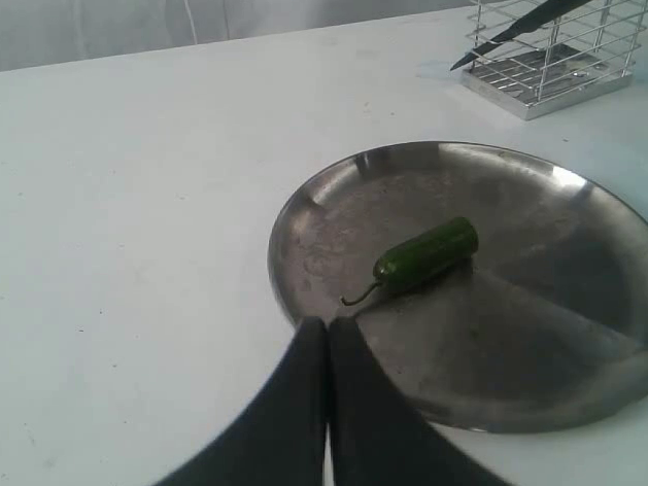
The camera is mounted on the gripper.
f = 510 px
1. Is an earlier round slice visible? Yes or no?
no
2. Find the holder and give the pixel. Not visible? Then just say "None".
(554, 71)
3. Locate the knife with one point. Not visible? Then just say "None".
(518, 25)
